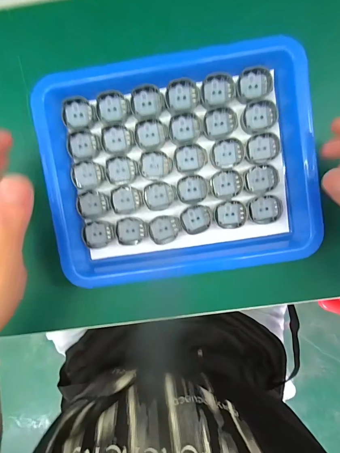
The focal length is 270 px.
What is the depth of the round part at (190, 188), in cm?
23.2
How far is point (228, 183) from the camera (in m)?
0.227
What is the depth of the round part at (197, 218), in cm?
23.3
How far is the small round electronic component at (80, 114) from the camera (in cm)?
22.8
